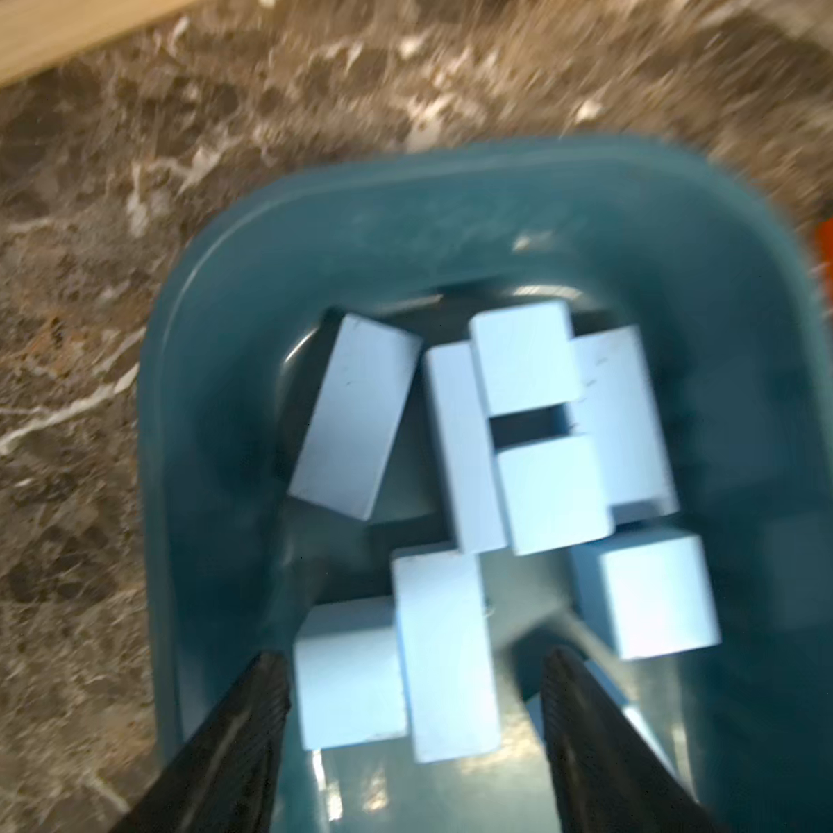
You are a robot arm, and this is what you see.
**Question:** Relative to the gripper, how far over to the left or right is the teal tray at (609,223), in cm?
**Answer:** It's 6 cm to the right.

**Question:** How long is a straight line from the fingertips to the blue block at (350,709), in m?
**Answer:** Close to 0.06 m.

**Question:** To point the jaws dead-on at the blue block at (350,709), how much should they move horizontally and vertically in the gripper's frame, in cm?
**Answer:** Move 2 cm to the left and 5 cm down.

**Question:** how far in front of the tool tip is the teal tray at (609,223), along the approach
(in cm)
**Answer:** 8 cm or so.

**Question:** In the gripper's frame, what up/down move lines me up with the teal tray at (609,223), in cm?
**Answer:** The up/down offset of the teal tray at (609,223) from the tool axis, in the gripper frame, is 7 cm up.

